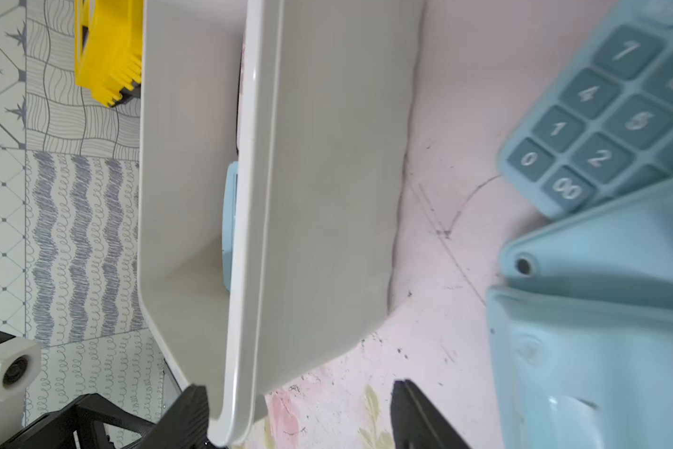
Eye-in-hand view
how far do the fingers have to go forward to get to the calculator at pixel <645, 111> approximately 0.071 metres
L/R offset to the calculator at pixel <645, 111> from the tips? right: 0.140 metres
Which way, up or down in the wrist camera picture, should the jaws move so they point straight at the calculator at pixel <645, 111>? up
